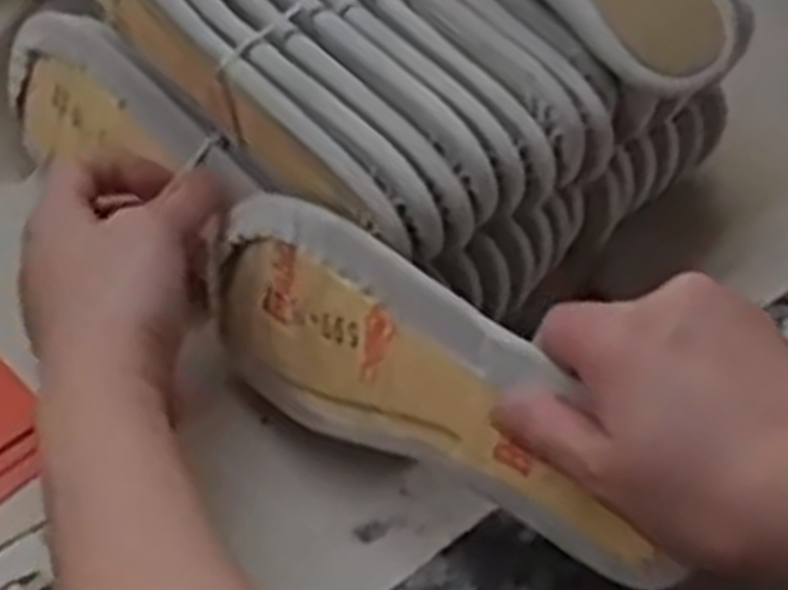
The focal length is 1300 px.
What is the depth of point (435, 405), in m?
0.450
